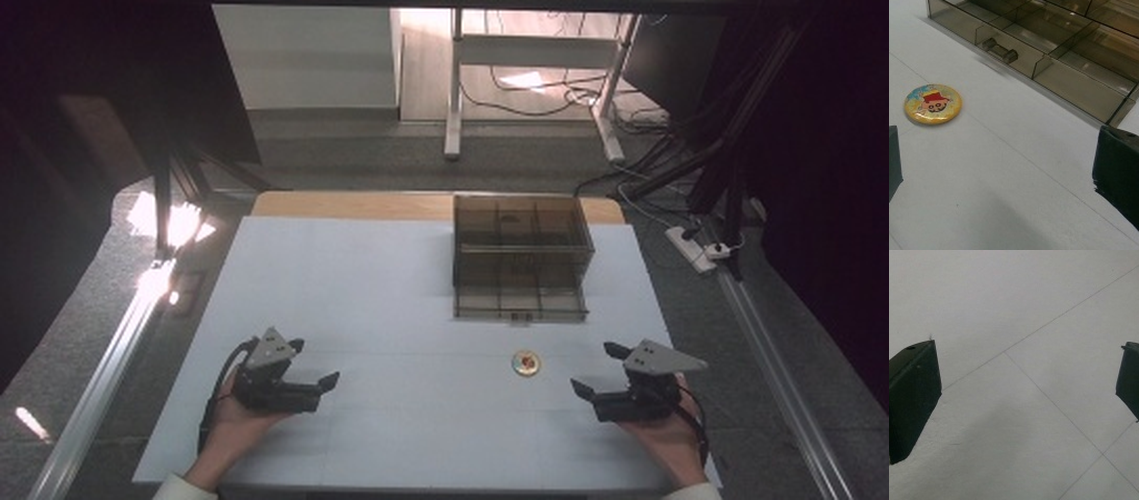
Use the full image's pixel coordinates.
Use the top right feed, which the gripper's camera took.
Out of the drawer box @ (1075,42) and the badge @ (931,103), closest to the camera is the badge.
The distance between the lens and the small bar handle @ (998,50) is 22.0 cm.
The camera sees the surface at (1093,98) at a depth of 19.8 cm.
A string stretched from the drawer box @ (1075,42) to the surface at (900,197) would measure 21.5 cm.
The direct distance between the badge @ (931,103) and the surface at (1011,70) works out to 8.6 cm.
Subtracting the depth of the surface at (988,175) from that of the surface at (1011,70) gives 7.2 cm.
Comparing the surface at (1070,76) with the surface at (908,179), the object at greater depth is the surface at (1070,76).
